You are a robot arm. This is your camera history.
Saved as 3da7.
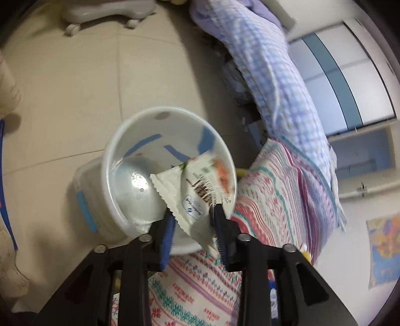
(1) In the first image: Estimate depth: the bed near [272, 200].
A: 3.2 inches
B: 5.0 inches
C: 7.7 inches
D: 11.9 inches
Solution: D
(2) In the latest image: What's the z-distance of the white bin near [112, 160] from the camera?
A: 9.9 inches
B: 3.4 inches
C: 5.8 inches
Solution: C
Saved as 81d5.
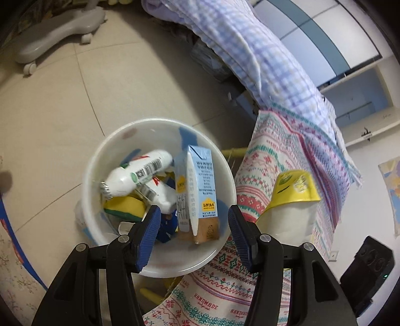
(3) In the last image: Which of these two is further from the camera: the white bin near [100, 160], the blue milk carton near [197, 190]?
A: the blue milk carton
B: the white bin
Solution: A
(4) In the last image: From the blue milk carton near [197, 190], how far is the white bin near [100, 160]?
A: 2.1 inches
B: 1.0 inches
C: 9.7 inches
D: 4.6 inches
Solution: D
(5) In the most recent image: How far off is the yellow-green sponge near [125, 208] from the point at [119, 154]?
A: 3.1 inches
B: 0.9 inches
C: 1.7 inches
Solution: A
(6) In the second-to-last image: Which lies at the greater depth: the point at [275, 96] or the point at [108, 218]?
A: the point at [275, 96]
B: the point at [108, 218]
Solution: A
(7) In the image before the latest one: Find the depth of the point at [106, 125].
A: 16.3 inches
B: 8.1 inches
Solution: A
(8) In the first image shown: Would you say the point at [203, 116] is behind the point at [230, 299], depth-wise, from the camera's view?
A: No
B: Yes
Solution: B
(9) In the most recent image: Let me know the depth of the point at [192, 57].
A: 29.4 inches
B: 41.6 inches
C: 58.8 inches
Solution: A
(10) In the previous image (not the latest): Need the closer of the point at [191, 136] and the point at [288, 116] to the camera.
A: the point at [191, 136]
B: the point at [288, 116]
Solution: A
